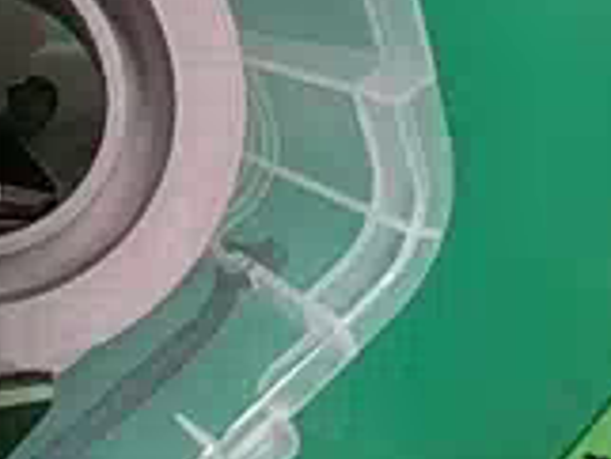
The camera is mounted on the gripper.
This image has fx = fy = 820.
Question: between point x=445, y=199 and point x=495, y=85 which is further from camera
Answer: point x=495, y=85

Question: Is point x=536, y=183 less than 1000 mm from the camera? Reply YES or NO.
Answer: YES

Question: How far back from the lens is point x=222, y=70?
Answer: 166 mm

Question: Point x=324, y=130 and point x=555, y=111: which of them is farther from the lens?
Answer: point x=555, y=111

